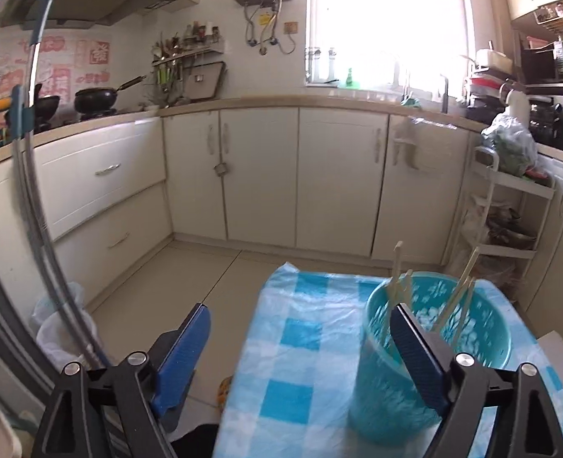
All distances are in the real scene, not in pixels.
- Judging from the image, how far is the spot at pixel (98, 338) from the spot at pixel (285, 155)? Roughly is fine.
- 0.97 m
- How far is the spot at pixel (152, 365) to the spot at pixel (272, 26)? Roughly is fine.
- 1.76 m
- Locate a blue-checked table with one point. Write "null" for anything that's not in the picture.
- (301, 362)
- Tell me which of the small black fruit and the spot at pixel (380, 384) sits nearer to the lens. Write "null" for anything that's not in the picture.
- null
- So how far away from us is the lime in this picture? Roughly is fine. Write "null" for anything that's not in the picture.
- null
- hey which is further back, the spot at pixel (490, 137) or the white rack
Write "null" for anything that's not in the picture.
- the white rack
